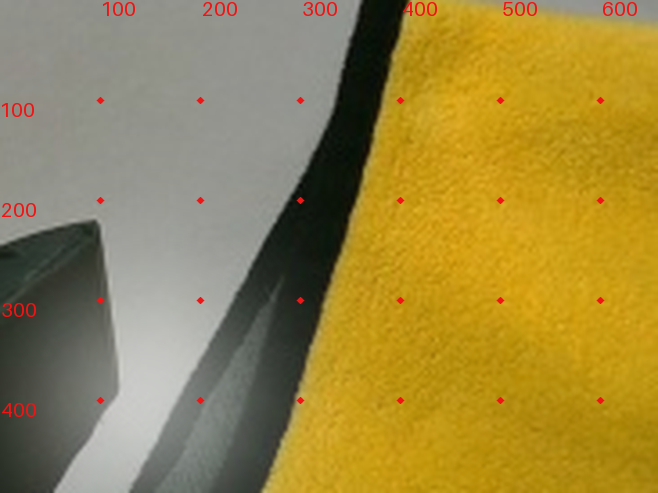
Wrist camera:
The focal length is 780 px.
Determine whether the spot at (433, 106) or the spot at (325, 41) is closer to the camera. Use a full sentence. Measured from the camera, the closer of the spot at (433, 106) and the spot at (325, 41) is the spot at (433, 106).
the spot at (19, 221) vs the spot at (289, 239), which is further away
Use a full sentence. When the spot at (19, 221) and the spot at (289, 239) are compared by camera distance, the farther is the spot at (19, 221).
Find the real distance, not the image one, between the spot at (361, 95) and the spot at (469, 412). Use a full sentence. From the spot at (361, 95) to the spot at (469, 412) it is 0.09m.
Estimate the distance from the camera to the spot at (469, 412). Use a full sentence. The spot at (469, 412) appears at a camera distance of 0.15m.
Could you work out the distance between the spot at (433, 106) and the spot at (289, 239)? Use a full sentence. A straight line from the spot at (433, 106) to the spot at (289, 239) would be 0.05m long.
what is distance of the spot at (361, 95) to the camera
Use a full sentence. Seen from the camera, the spot at (361, 95) lies at a depth of 0.20m.
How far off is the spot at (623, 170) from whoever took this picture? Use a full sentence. Looking through the camera, the spot at (623, 170) is about 0.17m away.
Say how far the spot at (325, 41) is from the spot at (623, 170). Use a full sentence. A straight line from the spot at (325, 41) to the spot at (623, 170) would be 0.10m long.
